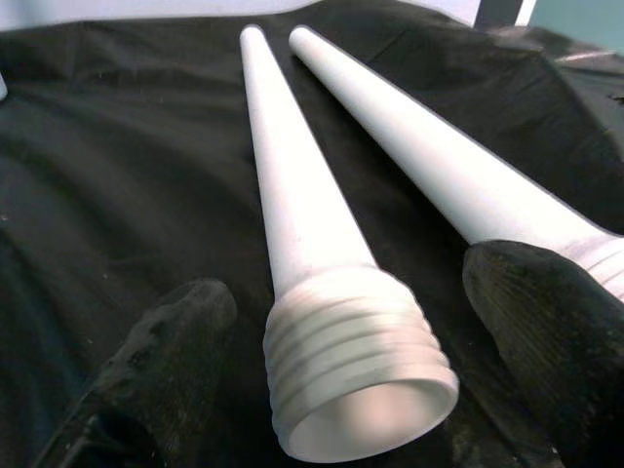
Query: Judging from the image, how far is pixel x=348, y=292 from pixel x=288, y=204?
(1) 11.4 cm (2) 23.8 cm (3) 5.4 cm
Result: 3
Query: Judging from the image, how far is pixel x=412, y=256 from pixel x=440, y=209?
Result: 2.3 cm
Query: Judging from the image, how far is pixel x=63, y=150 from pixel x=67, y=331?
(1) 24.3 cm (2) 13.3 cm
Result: 2
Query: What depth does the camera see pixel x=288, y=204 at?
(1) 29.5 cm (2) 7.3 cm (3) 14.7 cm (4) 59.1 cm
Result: 3
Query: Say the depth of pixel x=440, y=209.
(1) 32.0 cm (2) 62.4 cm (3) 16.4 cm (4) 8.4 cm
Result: 3
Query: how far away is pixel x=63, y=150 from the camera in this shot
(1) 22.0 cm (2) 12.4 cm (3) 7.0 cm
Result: 1
